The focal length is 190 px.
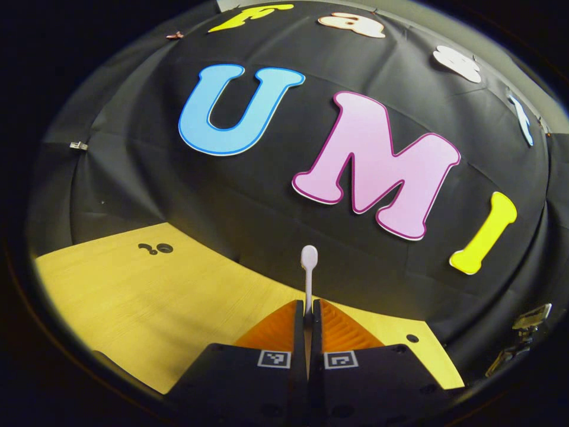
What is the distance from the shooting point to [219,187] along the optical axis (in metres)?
0.475

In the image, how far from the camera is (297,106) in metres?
0.366

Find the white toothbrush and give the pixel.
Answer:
(309,273)

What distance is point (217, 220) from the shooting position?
1.711 feet

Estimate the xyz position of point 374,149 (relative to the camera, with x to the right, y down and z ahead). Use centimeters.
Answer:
(19.1, -16.2, 35.8)

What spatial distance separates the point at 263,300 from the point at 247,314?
0.080 m

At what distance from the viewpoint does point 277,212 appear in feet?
1.493

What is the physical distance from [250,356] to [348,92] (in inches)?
19.80

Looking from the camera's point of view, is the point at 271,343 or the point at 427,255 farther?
the point at 427,255

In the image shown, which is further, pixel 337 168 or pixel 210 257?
pixel 210 257

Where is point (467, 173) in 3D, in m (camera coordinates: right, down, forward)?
(0.472, -0.128, 0.312)

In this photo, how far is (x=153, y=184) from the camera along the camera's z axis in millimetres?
532

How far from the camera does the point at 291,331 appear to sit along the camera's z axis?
0.092 meters

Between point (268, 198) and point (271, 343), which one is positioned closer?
point (271, 343)

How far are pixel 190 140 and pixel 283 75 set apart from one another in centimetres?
30.2

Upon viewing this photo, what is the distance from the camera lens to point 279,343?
80 millimetres

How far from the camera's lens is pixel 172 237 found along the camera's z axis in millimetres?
573

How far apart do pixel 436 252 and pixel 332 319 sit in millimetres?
470
